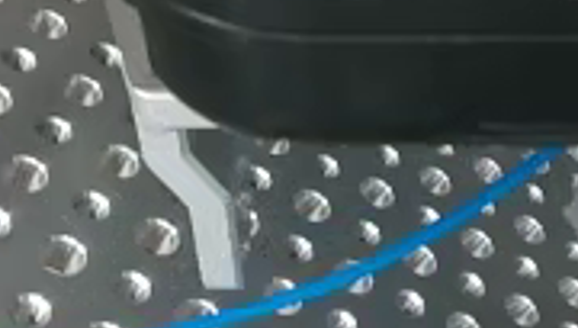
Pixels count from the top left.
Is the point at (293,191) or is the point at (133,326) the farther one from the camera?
point at (293,191)
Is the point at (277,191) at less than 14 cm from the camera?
No
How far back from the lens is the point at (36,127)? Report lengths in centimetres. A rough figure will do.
20
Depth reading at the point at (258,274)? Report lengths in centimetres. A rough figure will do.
20
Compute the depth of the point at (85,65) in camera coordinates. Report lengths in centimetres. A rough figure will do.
22
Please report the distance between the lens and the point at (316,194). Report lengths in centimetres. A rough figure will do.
23
